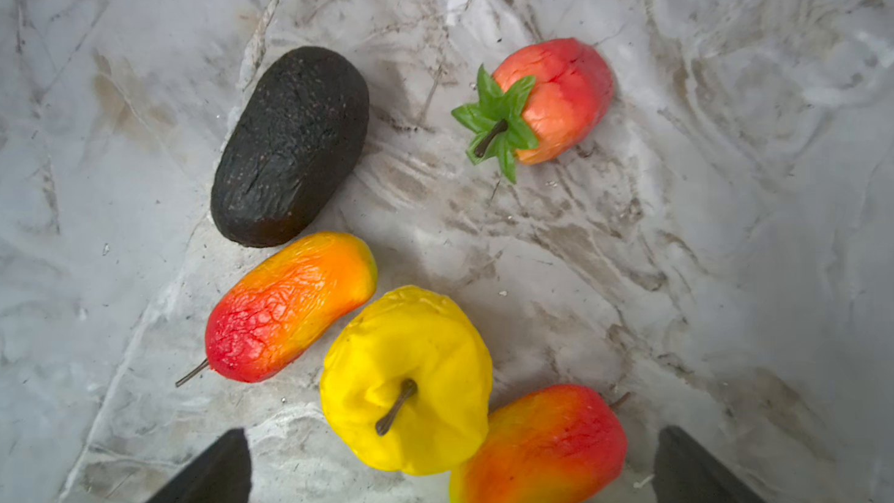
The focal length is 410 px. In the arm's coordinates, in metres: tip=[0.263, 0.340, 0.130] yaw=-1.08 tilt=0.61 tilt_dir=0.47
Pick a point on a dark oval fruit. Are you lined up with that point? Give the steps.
Dark oval fruit: pixel (298, 137)
Spot straight below the gripper: (448, 388)
Offset right in the image: about -0.062 m
Offset up in the image: about 0.090 m
Image right, in the arm's axes = (cos(yaw), sin(yaw)) = (cos(-1.08), sin(-1.08)) = (0.471, -0.882)
Image up, in the arm's axes = (-sin(yaw), cos(yaw)) = (0.882, 0.471)
Move = offset right * image right + offset up * image up = -0.062 * (0.471, -0.882) + 0.090 * (0.882, 0.471) = (0.050, 0.097) m
Target = tip + move = (0.263, 0.340) + (0.050, 0.097) = (0.313, 0.437) m
Distance to move = sqrt(0.050^2 + 0.097^2) = 0.109 m
Lined up (within 0.02 m)? 0.109 >= 0.02, so no
